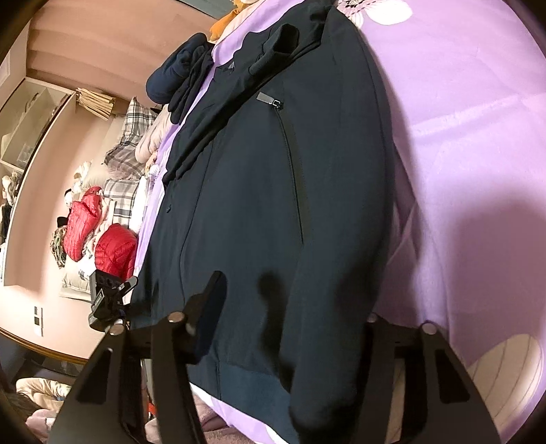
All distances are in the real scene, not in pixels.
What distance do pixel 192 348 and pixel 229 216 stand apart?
0.438 ft

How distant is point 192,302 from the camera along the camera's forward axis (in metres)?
0.085

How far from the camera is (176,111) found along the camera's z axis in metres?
0.659

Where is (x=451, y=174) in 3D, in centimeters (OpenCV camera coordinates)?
(8.1, -2.2, 7.0)

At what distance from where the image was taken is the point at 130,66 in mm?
962

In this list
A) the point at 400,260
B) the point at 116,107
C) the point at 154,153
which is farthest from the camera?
the point at 116,107

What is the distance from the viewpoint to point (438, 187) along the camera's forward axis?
0.074 meters

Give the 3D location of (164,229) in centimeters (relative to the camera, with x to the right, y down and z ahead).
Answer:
(-20.7, 1.4, 37.1)

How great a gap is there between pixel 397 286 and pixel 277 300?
0.070 meters

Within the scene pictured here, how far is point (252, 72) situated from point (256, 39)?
232 mm

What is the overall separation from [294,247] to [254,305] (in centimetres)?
4.9

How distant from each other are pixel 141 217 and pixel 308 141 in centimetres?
79.6

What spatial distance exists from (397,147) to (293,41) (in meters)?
0.208

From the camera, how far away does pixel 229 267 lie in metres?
0.166

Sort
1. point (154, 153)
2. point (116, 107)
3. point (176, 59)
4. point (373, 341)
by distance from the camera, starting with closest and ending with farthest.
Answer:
point (373, 341)
point (176, 59)
point (154, 153)
point (116, 107)

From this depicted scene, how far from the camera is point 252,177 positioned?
17.3cm

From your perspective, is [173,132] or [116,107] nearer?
[173,132]

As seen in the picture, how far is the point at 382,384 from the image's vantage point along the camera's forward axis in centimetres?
4.1

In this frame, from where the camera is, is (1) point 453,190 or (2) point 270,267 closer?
(1) point 453,190

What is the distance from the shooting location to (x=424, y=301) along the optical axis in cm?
6.8

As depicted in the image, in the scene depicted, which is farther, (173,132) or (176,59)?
(173,132)

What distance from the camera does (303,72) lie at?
17.1 cm

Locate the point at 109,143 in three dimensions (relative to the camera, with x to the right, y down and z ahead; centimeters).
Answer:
(-126.4, -60.5, 120.4)
